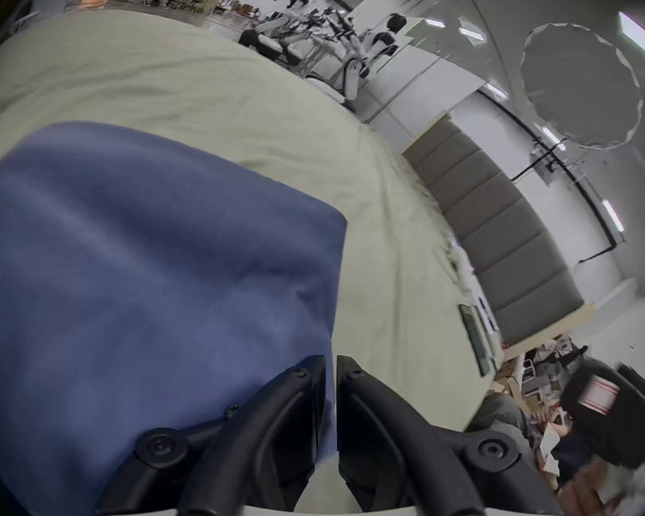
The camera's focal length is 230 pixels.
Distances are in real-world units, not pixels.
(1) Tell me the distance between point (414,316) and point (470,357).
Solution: 0.203 m
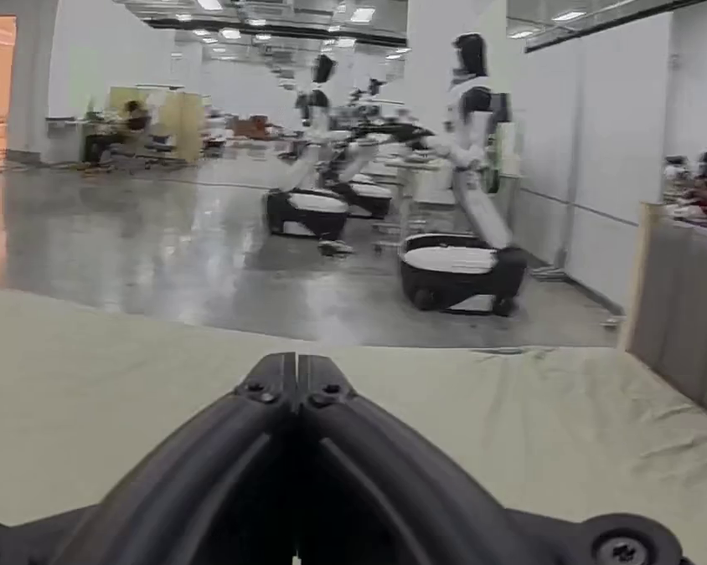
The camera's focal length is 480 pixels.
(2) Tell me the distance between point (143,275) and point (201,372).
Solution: 2.100 m
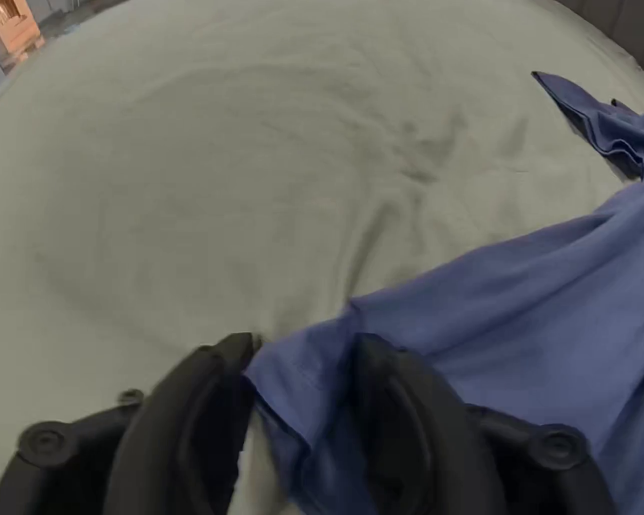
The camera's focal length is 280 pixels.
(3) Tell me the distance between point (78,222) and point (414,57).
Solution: 0.286 m
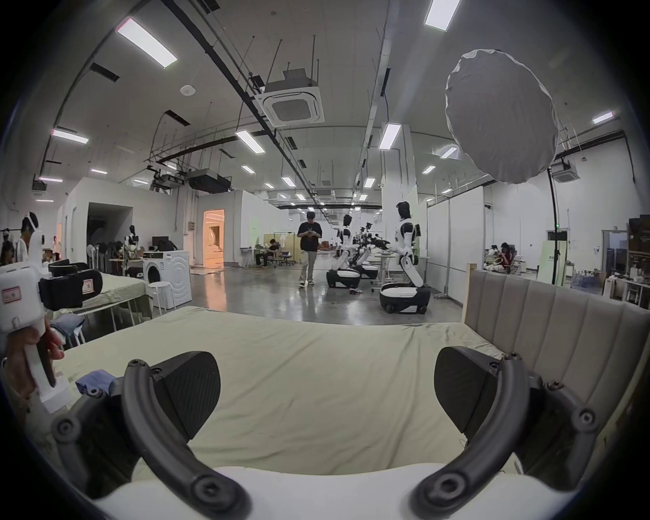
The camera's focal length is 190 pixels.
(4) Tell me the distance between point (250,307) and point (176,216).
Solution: 6.785 m
